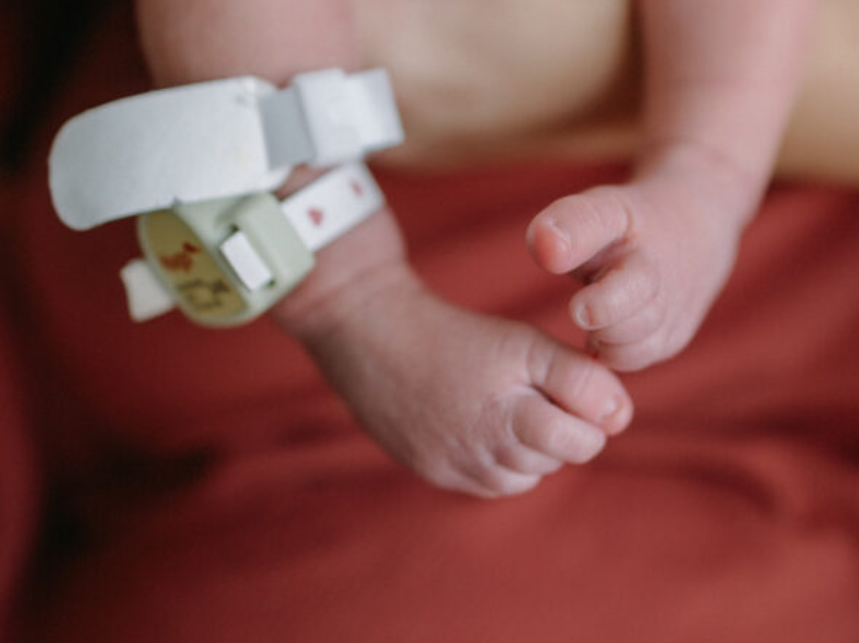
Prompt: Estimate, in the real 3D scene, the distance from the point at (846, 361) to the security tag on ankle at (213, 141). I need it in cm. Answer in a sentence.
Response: I get 27.8 cm.

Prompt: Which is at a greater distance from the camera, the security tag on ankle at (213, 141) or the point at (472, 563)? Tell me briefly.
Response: Probably the point at (472, 563).

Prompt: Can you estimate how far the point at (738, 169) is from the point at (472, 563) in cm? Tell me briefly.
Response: About 15.6 cm.

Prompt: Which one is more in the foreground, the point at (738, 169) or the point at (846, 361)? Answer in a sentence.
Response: The point at (738, 169) is nearer.

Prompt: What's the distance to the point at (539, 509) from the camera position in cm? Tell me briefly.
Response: Estimated at 46.7 cm.

